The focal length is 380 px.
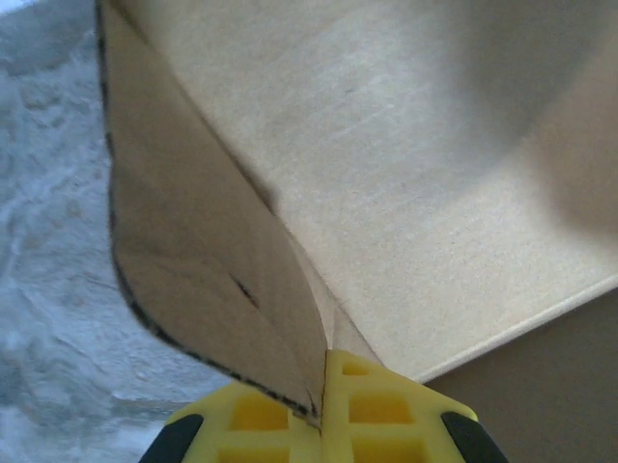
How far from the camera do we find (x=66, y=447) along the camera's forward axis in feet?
0.848

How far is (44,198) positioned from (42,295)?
3.17 inches

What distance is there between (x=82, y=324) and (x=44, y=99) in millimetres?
206

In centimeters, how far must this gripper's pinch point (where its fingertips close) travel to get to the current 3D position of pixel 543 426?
14.9

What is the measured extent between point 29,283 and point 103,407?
120 mm

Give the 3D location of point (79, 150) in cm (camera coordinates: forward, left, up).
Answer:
(30.9, 19.3, 6.7)

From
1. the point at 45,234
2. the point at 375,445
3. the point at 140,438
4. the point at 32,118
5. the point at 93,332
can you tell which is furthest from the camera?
the point at 32,118

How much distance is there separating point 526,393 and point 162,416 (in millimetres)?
214

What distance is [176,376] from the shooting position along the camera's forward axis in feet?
0.811

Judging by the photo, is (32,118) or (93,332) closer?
(93,332)

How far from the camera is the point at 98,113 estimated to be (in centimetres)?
31.2

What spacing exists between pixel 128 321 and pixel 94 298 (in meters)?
0.036

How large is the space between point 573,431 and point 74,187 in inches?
14.29

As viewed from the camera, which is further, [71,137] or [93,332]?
[71,137]

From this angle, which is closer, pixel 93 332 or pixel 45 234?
pixel 93 332

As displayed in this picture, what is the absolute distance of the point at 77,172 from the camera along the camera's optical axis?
12.01 inches

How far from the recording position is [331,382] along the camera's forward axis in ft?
0.242

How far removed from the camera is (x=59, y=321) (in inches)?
11.05

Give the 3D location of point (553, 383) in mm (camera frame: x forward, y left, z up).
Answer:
(176, -113, -71)

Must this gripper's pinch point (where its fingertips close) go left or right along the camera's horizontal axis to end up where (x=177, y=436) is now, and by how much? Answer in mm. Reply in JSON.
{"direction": "left", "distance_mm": 22}

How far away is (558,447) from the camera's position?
0.177 metres

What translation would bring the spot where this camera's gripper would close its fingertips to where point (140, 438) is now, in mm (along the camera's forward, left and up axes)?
(152, 115, -100)

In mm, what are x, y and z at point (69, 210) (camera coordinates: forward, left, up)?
(300, 195, 17)

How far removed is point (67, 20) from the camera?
0.345 meters

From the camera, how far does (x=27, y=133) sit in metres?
0.330

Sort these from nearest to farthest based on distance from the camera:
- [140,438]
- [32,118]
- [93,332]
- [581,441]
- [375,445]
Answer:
[375,445]
[581,441]
[140,438]
[93,332]
[32,118]

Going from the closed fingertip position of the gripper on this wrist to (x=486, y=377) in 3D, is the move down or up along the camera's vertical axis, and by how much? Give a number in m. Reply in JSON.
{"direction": "down", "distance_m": 0.035}
